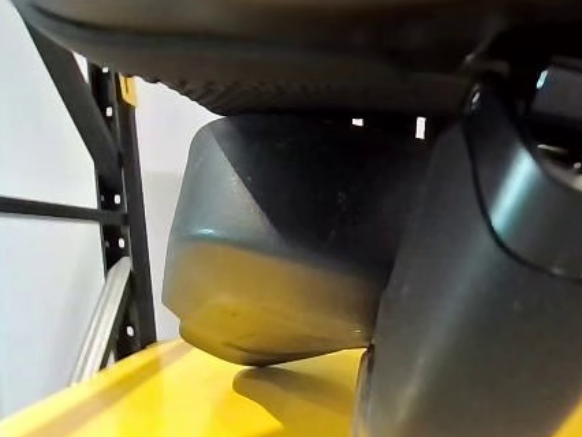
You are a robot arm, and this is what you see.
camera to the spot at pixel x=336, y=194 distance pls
90mm

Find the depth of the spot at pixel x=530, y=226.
53mm

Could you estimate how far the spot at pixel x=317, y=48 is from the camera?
59mm

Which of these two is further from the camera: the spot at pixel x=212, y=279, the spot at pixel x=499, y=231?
the spot at pixel x=212, y=279

